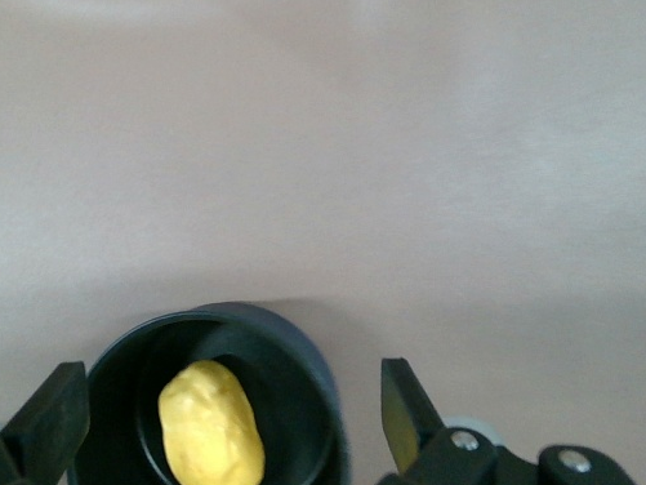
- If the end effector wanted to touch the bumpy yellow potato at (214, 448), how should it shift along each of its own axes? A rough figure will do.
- left: 21 mm, down: 122 mm, forward: 136 mm
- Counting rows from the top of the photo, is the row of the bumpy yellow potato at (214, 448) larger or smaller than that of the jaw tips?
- larger
